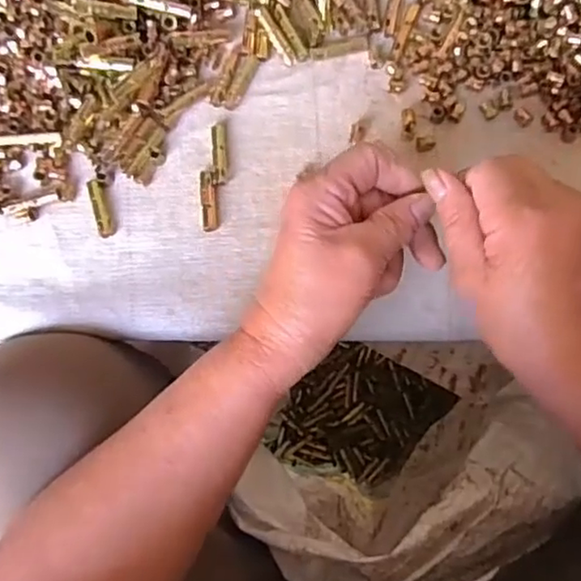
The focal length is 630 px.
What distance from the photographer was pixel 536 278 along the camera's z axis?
297 mm

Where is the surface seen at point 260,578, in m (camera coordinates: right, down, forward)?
(-0.021, 0.205, 0.433)

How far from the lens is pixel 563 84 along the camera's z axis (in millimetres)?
412

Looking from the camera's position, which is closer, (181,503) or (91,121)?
(181,503)

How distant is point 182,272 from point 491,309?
8.13 inches

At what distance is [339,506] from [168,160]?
371 mm

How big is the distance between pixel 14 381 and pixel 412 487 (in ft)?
1.204

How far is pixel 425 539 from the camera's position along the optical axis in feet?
1.280

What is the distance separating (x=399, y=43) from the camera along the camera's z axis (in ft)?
1.431

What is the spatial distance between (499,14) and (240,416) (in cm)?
30.5

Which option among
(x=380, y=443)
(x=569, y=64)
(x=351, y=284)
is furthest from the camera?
(x=380, y=443)

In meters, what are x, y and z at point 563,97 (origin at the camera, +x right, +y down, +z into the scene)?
(0.177, -0.122, 0.414)

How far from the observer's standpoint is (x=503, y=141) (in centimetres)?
42.5

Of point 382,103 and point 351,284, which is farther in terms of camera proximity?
point 382,103

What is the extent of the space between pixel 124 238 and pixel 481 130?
0.249m

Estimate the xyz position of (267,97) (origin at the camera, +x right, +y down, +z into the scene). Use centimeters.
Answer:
(-1.4, -12.8, 44.6)

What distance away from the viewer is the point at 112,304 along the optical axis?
1.411 feet

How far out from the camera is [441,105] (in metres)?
0.428

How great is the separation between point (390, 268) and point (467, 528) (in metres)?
0.196

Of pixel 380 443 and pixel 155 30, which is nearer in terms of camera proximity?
pixel 155 30

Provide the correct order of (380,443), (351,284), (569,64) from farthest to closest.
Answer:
(380,443)
(569,64)
(351,284)

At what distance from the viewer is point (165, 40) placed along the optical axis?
0.444 m

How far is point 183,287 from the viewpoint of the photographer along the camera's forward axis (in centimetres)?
42.5
